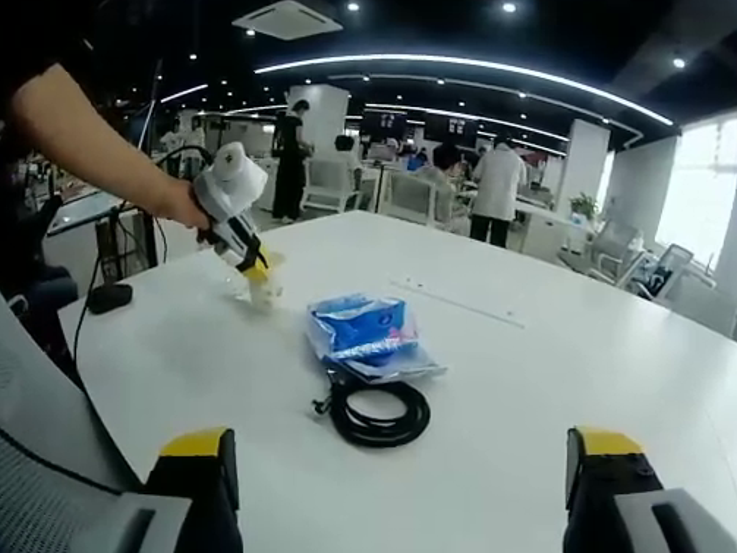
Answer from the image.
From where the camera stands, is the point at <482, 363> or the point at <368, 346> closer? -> the point at <368, 346>
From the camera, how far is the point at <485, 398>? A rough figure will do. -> 373 mm
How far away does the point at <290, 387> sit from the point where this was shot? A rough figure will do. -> 341 mm
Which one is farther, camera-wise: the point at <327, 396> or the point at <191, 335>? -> the point at <191, 335>
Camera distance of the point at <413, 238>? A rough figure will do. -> 1200 mm
